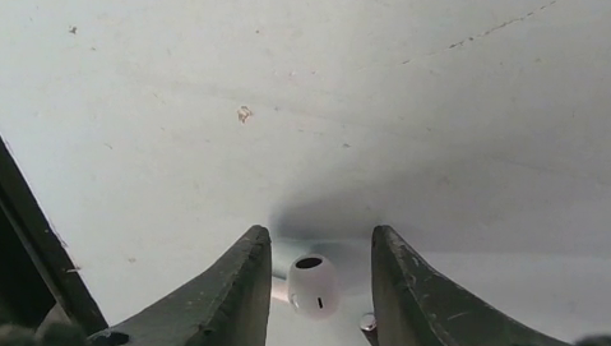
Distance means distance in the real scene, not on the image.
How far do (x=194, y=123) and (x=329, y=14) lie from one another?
0.045 metres

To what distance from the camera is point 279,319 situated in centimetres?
17.4

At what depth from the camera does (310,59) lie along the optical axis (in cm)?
12.5

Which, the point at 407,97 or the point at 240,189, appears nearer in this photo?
the point at 407,97

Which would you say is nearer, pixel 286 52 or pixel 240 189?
pixel 286 52

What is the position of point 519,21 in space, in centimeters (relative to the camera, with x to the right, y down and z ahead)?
(4.5, -3.2, 11.3)

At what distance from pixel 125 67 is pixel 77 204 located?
0.164 ft

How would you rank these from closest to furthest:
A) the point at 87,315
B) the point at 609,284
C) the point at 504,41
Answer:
the point at 504,41 → the point at 609,284 → the point at 87,315

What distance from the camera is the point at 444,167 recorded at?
13.5 cm

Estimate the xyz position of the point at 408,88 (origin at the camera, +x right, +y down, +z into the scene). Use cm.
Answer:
(2.4, -1.9, 12.5)

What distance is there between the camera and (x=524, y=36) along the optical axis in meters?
0.115

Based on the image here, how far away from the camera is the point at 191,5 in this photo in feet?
0.404

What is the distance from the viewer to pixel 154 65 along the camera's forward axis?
0.133 metres

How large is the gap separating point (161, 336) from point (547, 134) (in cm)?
9.6

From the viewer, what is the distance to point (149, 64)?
5.24 inches

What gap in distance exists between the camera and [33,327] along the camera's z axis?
0.198 m

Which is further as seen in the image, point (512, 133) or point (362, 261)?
point (362, 261)

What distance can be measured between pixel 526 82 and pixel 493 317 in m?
0.059

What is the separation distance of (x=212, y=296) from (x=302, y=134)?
5.4 cm

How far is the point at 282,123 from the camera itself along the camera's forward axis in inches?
5.35

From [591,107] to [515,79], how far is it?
0.061 ft

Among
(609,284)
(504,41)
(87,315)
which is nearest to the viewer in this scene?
(504,41)

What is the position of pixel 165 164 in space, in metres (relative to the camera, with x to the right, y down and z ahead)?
(-0.037, -0.002, 0.148)
